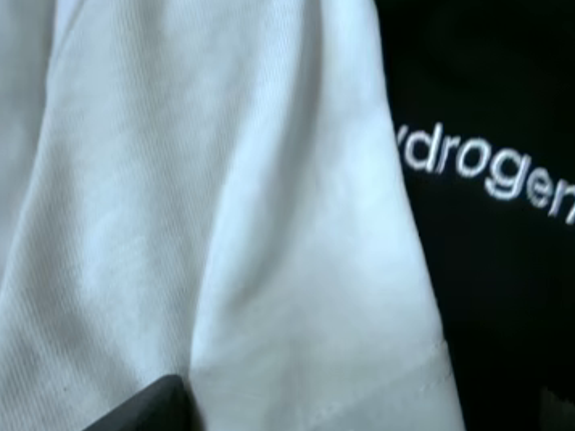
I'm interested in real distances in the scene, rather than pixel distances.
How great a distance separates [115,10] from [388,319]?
89 mm

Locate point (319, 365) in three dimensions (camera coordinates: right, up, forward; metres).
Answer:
(0.006, -0.029, 0.100)

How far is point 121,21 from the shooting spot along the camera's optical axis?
121 millimetres

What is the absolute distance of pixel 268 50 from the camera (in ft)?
0.393

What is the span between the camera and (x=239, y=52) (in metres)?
0.121

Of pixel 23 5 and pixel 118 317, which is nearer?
pixel 118 317

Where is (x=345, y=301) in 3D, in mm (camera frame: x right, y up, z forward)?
(12, -17, 106)

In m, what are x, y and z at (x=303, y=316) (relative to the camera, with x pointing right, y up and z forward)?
(0.003, -0.020, 0.104)

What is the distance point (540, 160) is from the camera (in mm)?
109

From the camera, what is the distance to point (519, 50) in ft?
0.380

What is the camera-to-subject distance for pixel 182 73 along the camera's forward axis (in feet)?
0.397

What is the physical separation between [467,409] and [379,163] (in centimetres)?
5.4

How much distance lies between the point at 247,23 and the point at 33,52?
0.047 metres

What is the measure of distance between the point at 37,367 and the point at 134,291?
0.068ft

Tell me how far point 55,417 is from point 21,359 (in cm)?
1.2

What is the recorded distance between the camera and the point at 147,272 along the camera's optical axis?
0.107m

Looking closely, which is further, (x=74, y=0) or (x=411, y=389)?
(x=74, y=0)

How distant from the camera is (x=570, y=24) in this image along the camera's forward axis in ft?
0.368

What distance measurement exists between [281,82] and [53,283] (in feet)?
0.200

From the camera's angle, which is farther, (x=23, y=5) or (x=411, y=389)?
(x=23, y=5)

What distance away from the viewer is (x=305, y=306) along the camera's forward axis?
0.105 m
